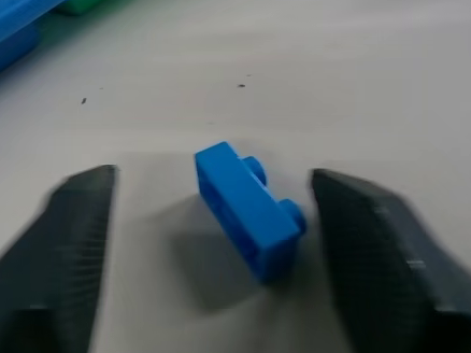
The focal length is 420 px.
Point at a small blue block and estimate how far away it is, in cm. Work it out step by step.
Location: (250, 212)
Opposite edges: (211, 146), (291, 263)
Span in pixels = √((291 - 211)² + (263 - 146)²) = 142 px
True span ≈ 3.5 cm
Distance = focal length · true span / span in pixels = 420 · 3.5 / 142 = 10.4 cm
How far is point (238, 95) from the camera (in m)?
0.144
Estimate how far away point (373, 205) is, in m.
0.083
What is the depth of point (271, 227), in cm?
9.0
